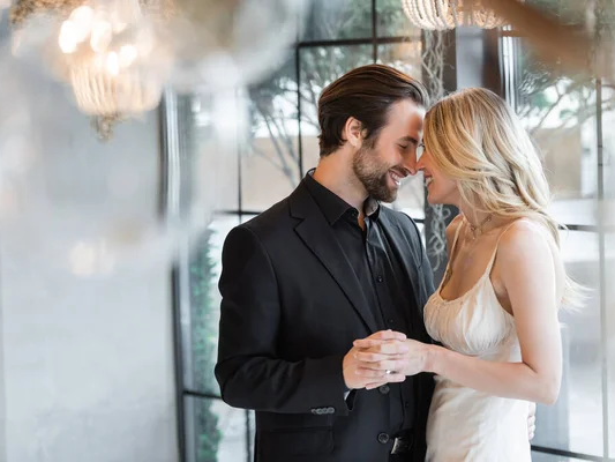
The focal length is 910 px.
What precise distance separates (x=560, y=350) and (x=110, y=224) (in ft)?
9.28

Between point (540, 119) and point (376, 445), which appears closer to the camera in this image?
point (376, 445)

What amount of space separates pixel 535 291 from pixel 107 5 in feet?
9.53

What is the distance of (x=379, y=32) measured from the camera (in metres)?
3.97

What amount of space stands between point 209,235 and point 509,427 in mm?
2747

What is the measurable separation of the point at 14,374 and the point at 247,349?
211 cm

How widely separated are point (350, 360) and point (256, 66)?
8.87 ft

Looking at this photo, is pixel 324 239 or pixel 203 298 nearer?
pixel 324 239

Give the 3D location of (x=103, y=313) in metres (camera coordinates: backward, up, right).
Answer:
(-4.35, -0.39, -0.97)

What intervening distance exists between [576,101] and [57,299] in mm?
2369

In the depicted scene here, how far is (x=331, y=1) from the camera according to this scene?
4130 mm

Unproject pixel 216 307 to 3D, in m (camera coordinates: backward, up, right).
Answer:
(-4.73, -0.40, -0.47)

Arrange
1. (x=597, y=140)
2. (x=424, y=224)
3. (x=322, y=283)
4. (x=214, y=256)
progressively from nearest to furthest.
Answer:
(x=322, y=283) → (x=597, y=140) → (x=424, y=224) → (x=214, y=256)

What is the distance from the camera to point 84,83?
4151 millimetres

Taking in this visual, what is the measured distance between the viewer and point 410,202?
3.90 metres

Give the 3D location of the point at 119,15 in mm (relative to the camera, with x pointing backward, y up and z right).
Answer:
(-4276, 1008, -881)

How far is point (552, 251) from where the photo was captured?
205 cm

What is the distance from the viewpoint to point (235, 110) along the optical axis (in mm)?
4533

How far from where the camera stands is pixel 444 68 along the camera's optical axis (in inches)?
143

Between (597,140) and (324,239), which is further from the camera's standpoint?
(597,140)

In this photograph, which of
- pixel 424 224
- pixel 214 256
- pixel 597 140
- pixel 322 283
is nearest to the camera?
pixel 322 283

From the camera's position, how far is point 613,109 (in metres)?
3.08

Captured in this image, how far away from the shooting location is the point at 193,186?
466 cm
